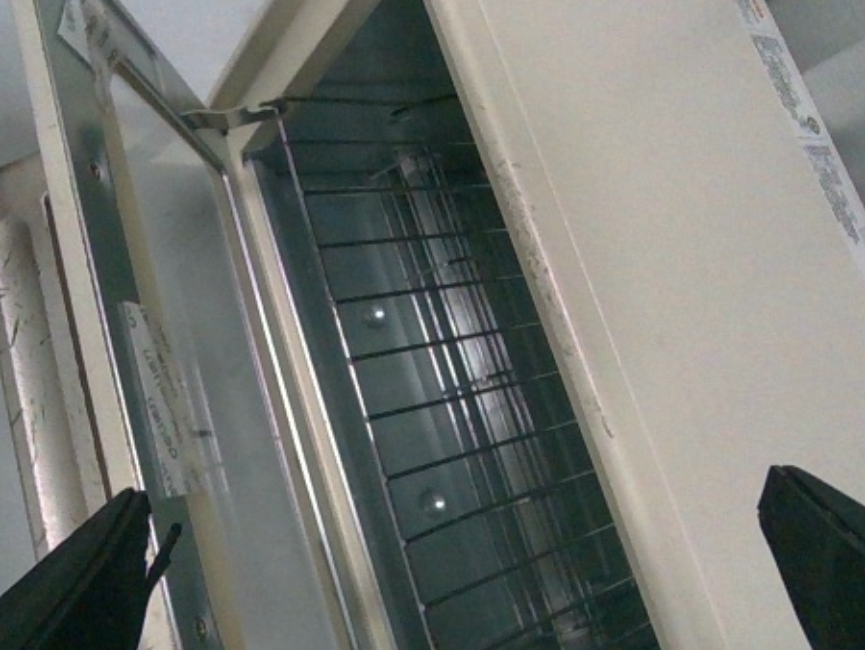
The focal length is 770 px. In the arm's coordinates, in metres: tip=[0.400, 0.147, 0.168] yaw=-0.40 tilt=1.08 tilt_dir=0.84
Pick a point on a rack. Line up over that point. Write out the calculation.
Rack: pixel (460, 410)
Spot straight below the gripper: (272, 545)
Error right in the picture ≈ 0.171 m
Error up in the picture ≈ 0.107 m
Picture right, in the arm's axes = (cos(yaw), sin(yaw)) = (cos(-0.40), sin(-0.40)) = (0.921, -0.389)
Picture up, in the arm's axes = (-sin(yaw), cos(yaw)) = (0.389, 0.921)
Move = error right × picture right + error up × picture up = 0.171 × (0.921, -0.389) + 0.107 × (0.389, 0.921) = (0.199, 0.032) m
New position = tip + move = (0.400, 0.147) + (0.199, 0.032) = (0.599, 0.179) m
Distance to move = √(0.199² + 0.032²) = 0.202 m
Lined up before moving (within 0.02 m)? 0.202 ≥ 0.02, so no
